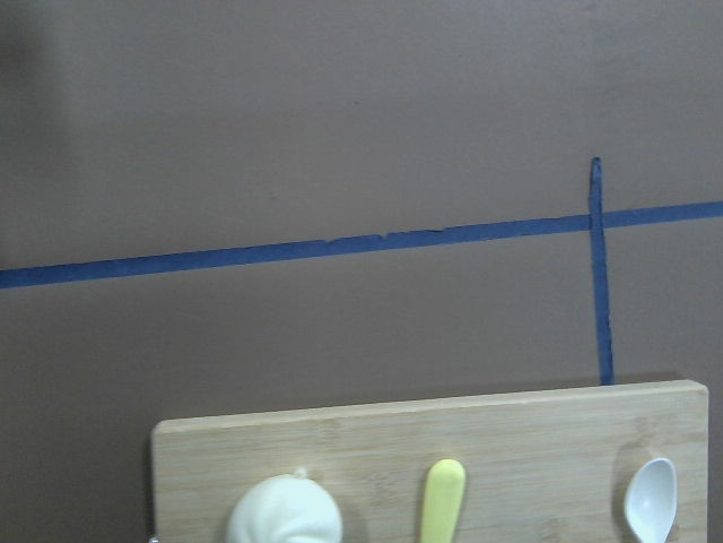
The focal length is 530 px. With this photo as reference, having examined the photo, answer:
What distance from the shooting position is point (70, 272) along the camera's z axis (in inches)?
11.33

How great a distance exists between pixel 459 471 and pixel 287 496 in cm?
9.8

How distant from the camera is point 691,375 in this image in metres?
0.339

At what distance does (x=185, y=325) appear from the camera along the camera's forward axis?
0.297 m

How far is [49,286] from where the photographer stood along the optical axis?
28.7 cm

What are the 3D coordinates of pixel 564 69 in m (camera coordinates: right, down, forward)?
(0.123, -0.124, 0.318)

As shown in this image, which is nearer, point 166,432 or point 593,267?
point 166,432

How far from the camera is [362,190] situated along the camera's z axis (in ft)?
1.004

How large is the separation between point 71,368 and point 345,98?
21.5 centimetres

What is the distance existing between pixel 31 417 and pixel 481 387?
25.8 cm

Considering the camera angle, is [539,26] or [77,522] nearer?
[77,522]

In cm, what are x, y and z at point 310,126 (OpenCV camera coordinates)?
(-3.0, -8.5, 30.0)

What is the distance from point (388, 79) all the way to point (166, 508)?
27.0 cm

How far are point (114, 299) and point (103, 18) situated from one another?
0.153 m

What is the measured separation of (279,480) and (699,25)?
0.373 m

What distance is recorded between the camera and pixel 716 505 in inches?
13.60

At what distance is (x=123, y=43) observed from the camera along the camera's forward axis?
0.937ft

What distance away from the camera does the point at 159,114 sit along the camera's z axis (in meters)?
0.290

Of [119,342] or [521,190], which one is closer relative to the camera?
[119,342]

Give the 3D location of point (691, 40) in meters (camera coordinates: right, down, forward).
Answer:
(0.207, -0.147, 0.328)

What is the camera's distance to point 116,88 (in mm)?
286
